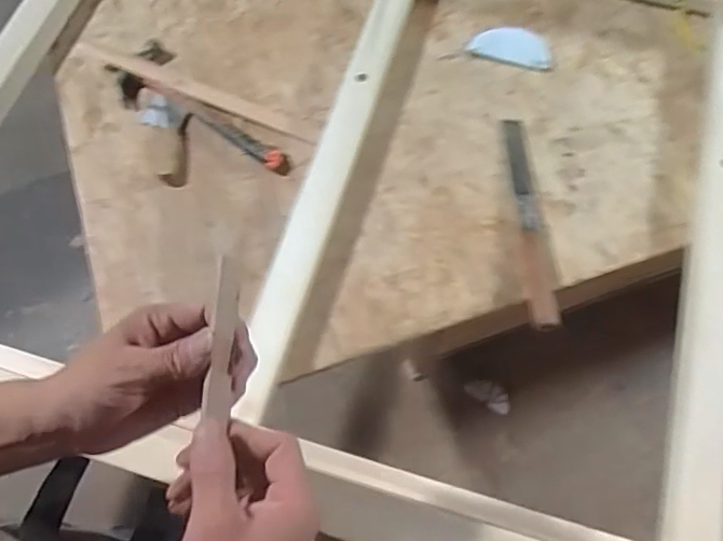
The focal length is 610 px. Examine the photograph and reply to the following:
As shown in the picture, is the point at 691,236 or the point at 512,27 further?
the point at 512,27

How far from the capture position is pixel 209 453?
34.7cm

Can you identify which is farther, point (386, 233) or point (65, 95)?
point (65, 95)

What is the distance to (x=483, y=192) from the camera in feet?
2.54

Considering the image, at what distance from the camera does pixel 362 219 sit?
2.502 ft

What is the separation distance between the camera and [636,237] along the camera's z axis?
76.1 cm

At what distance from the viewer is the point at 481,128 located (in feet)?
2.71

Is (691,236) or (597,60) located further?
(597,60)

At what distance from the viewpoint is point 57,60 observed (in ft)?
2.98

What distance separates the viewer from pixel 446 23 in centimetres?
90.5

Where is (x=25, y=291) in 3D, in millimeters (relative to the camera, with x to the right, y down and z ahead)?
(-899, 56, 1633)

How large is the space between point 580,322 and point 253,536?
1321 millimetres

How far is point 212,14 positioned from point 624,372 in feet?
3.98

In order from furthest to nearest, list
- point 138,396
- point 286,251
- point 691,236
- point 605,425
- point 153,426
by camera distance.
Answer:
1. point 605,425
2. point 286,251
3. point 691,236
4. point 153,426
5. point 138,396

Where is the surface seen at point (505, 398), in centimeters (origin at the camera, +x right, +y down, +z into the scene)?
(35.3, 31.4, 149.8)

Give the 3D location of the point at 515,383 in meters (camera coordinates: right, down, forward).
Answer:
(0.379, 0.278, 1.504)

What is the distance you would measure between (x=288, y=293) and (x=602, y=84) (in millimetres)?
526

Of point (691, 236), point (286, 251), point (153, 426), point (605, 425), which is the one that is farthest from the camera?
point (605, 425)

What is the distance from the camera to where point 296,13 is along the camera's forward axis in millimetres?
917

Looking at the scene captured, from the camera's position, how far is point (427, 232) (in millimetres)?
758

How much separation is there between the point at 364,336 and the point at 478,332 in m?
0.81

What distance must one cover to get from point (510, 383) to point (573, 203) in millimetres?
818

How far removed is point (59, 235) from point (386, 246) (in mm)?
1248
